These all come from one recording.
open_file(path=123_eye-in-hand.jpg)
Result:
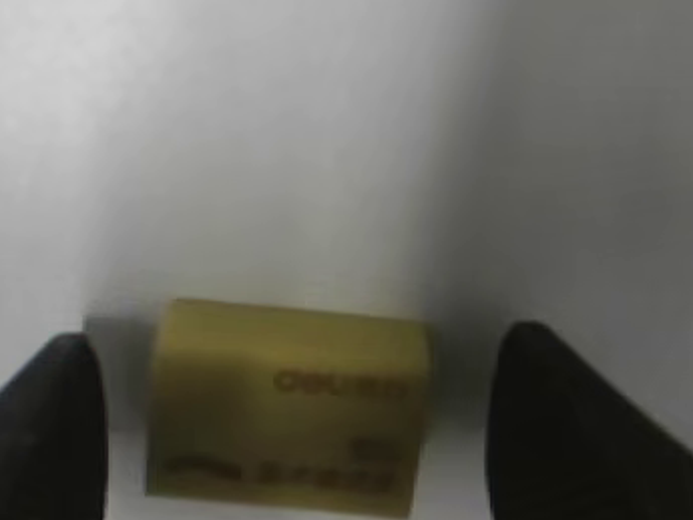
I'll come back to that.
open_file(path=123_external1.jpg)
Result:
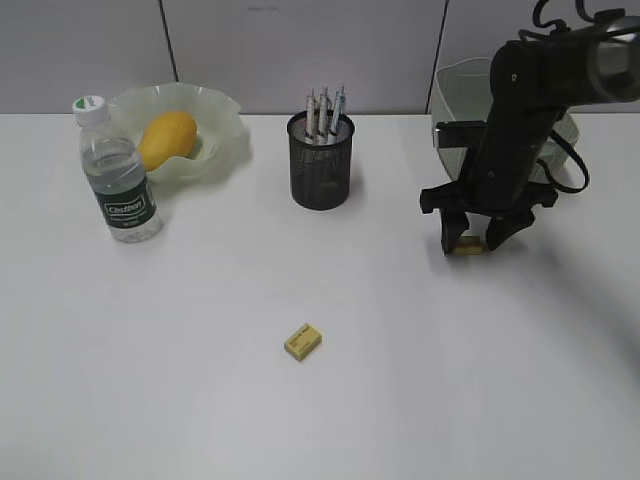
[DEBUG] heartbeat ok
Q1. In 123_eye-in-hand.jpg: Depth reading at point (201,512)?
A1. 5.0 in.

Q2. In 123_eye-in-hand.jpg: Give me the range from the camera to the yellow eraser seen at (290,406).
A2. 4.3 in.

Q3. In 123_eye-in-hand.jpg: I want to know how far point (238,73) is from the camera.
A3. 4.1 in.

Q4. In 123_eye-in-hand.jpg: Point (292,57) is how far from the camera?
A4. 4.0 in.

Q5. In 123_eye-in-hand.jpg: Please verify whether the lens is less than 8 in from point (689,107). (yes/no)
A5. Yes.

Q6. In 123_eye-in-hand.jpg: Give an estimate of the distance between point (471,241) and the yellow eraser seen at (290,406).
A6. 1.1 in.

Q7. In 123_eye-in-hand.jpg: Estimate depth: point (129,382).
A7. 4.7 in.

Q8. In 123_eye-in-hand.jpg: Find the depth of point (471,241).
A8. 4.4 in.

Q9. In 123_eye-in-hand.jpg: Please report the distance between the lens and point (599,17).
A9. 4.0 in.

